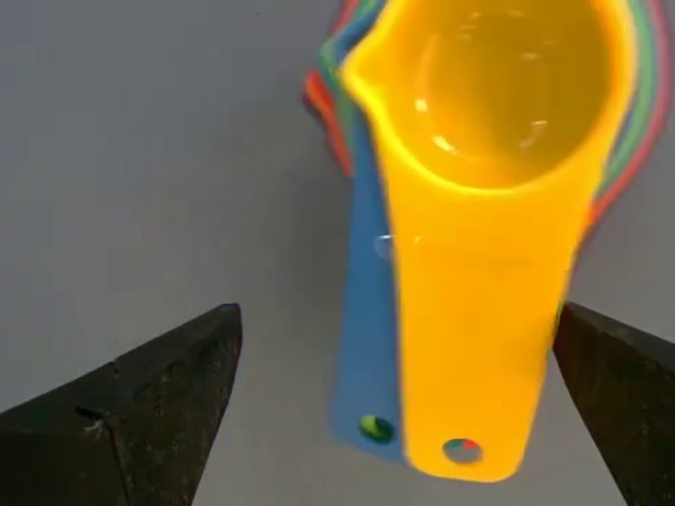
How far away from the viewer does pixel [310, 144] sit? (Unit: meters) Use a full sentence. Pixel [310, 144] lies at roughly 0.185 meters from the camera.
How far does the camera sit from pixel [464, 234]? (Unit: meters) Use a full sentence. The depth of pixel [464, 234] is 0.104 meters.
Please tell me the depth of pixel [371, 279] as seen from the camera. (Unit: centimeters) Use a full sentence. Looking through the camera, pixel [371, 279] is about 11.5 centimeters away.
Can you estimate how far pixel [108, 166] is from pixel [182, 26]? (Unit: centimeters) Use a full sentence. The segment joining pixel [182, 26] and pixel [108, 166] has a length of 6.7 centimeters.
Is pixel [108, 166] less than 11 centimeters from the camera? No
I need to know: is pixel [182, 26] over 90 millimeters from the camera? Yes
